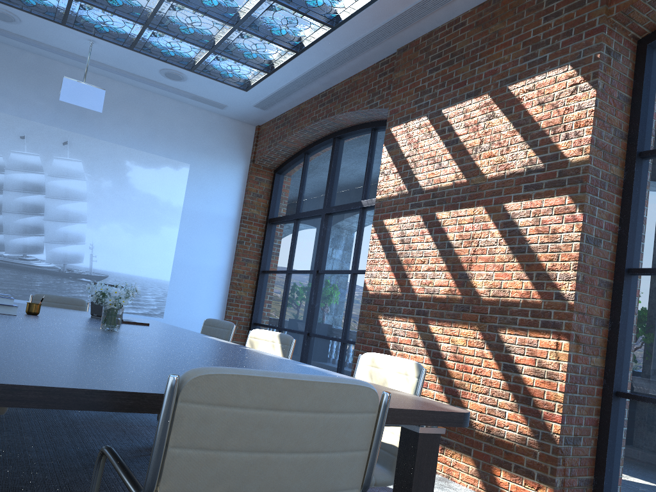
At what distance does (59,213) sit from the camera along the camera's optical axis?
7.70 m

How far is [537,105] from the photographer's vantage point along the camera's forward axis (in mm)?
4236

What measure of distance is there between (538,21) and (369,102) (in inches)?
90.0

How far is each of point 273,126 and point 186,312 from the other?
3.12 m

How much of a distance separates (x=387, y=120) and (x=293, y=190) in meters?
3.01

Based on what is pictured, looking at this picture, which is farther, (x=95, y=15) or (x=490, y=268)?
(x=95, y=15)

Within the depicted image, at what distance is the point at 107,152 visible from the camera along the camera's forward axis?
8.02 metres

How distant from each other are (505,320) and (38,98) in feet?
22.1

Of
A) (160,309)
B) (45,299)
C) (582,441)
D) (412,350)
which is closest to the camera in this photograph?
(582,441)

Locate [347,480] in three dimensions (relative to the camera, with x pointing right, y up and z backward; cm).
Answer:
(5, -51, -136)

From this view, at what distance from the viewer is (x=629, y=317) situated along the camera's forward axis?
3846 millimetres

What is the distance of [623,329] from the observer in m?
3.83

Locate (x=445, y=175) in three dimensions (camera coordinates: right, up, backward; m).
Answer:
(1.03, 0.82, -4.99)

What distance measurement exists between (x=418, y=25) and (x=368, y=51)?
79 cm

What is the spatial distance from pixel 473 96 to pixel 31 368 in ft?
14.0

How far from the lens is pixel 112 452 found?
144 cm

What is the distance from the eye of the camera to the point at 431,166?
5.18 metres

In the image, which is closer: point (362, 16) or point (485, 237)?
point (485, 237)

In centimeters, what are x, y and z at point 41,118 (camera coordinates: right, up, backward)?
(-383, 201, -759)

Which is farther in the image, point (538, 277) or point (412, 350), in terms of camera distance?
point (412, 350)

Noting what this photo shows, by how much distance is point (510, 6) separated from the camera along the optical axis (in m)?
4.67

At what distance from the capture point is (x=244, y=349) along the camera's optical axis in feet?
11.3

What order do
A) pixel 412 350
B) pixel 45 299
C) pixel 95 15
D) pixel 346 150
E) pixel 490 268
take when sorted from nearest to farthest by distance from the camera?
pixel 490 268
pixel 412 350
pixel 45 299
pixel 95 15
pixel 346 150
